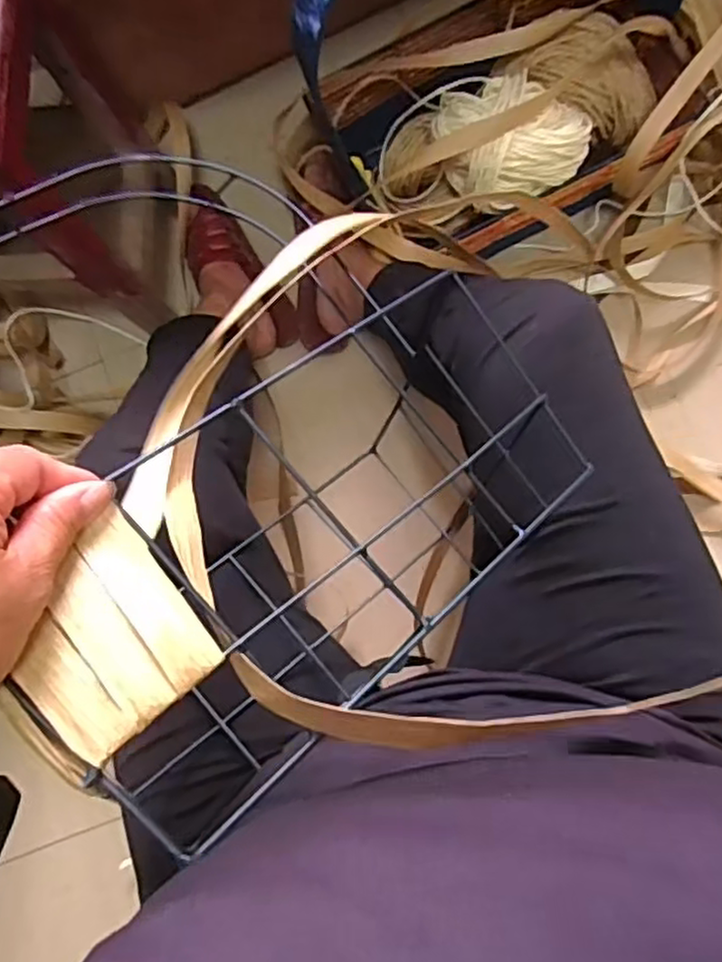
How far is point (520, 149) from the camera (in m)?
0.718
